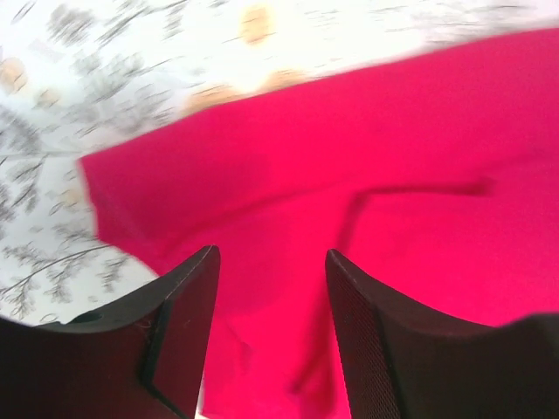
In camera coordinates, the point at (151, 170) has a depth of 7.7 inches.
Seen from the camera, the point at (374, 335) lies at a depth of 3.0 inches.
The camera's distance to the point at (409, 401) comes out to 2.5 inches.
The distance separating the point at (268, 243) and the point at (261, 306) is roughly 1.8 inches.
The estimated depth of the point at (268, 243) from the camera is 8.6 inches.
